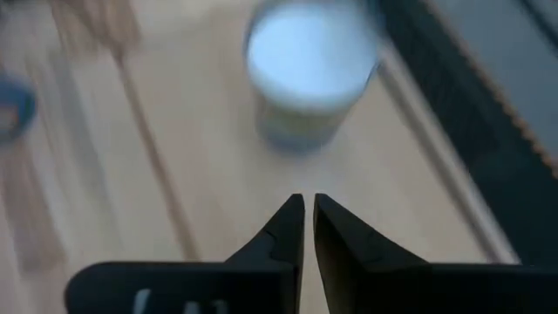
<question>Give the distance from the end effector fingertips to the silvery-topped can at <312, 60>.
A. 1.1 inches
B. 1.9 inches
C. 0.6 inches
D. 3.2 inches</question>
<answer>D</answer>
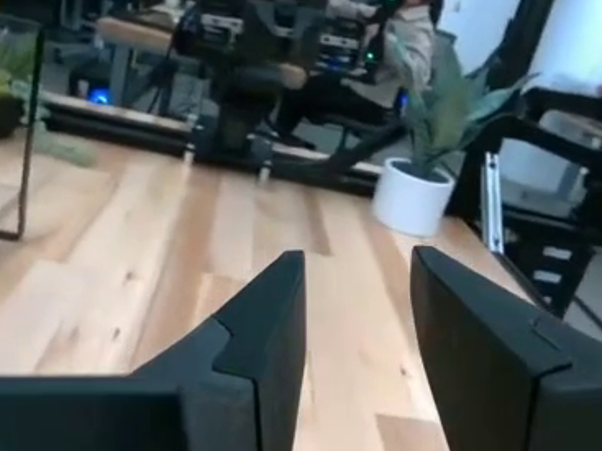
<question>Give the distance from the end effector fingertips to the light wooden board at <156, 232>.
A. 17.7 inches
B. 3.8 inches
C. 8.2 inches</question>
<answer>A</answer>
